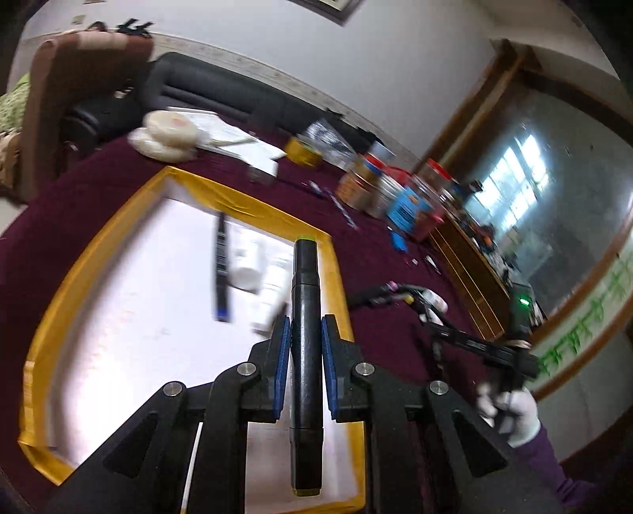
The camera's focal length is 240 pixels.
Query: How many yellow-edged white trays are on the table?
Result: One
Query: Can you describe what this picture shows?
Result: A black gripper holds a dark pen-like object over a white tray edged in yellow, on a table with a dark purple cloth, with jars, papers, another gripper and a black sofa beyond.
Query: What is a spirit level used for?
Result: It is used to check whether a surface is perfectly horizontal or vertical.
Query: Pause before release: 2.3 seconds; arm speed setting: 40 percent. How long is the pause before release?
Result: 2.3 seconds
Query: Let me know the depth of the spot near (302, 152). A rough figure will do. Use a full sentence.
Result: The spot near (302, 152) is at a depth of 24 inches.
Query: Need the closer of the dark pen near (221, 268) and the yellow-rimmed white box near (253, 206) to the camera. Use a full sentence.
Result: Of the dark pen near (221, 268) and the yellow-rimmed white box near (253, 206), the camera is closer to the dark pen.
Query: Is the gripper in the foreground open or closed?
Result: Closed on a black object
